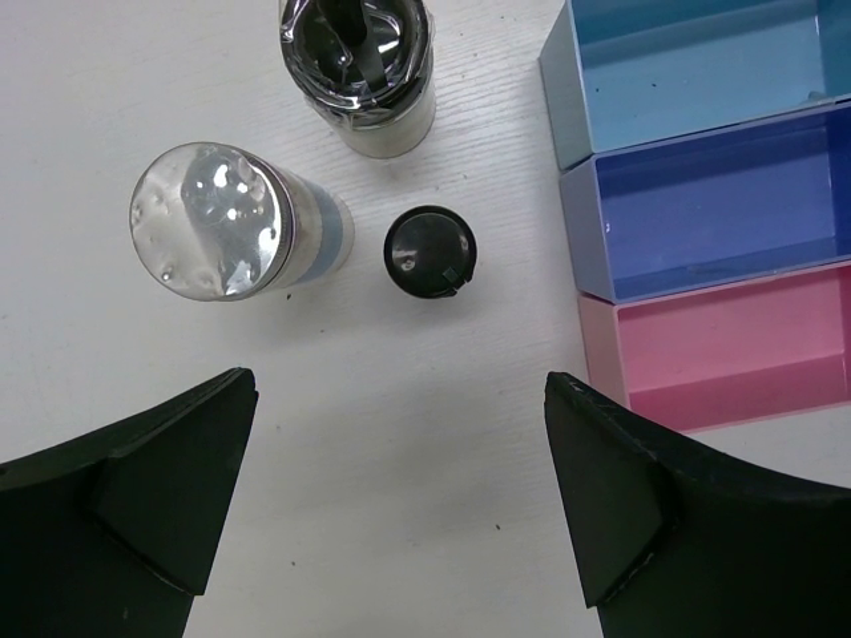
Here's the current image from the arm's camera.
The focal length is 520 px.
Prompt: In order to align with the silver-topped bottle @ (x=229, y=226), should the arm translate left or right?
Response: Left!

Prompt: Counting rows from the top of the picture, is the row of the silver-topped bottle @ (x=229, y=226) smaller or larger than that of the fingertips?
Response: Smaller

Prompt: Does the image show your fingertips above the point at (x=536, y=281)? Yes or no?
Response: No

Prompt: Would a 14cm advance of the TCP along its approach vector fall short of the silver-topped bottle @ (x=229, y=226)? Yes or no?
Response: no

